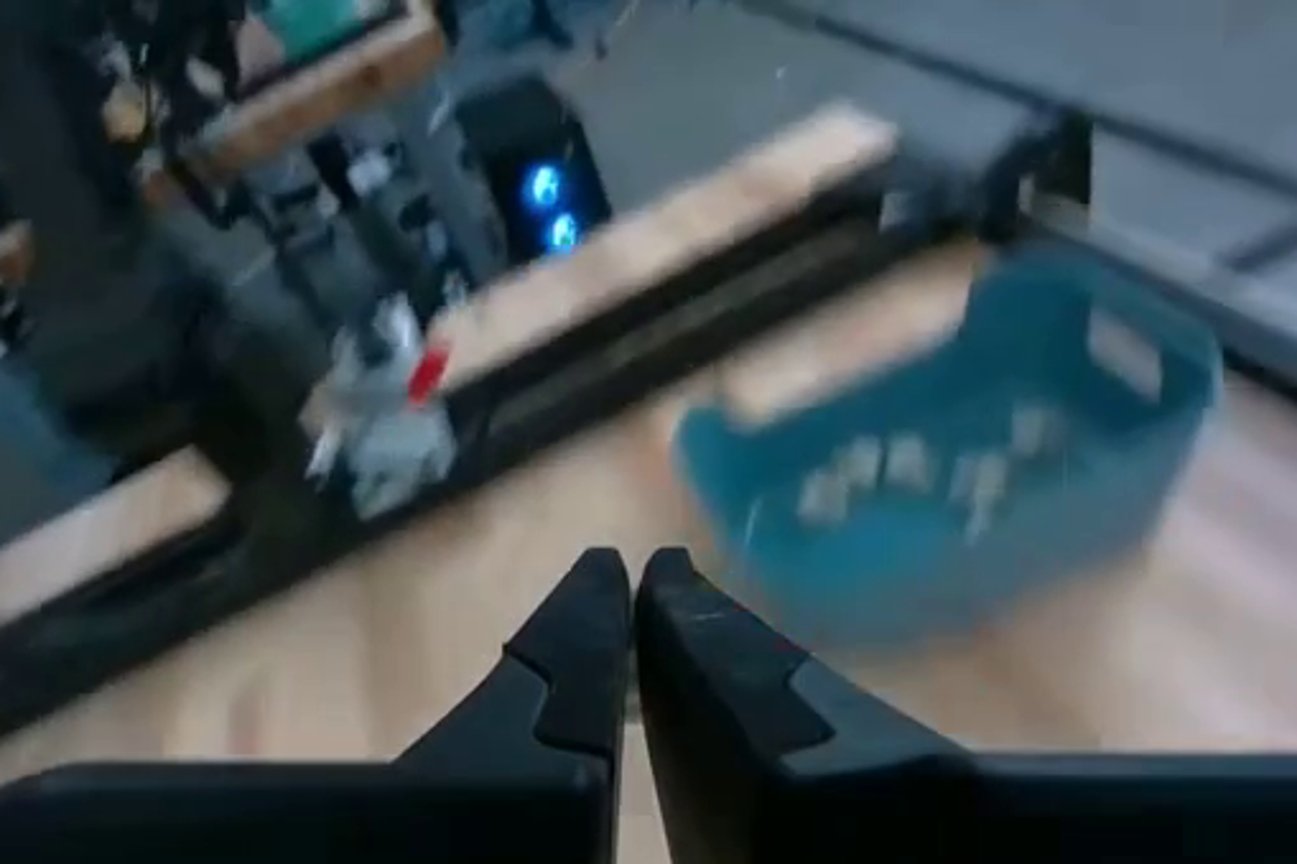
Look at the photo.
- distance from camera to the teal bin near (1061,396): 0.314m
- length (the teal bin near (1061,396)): 0.158m
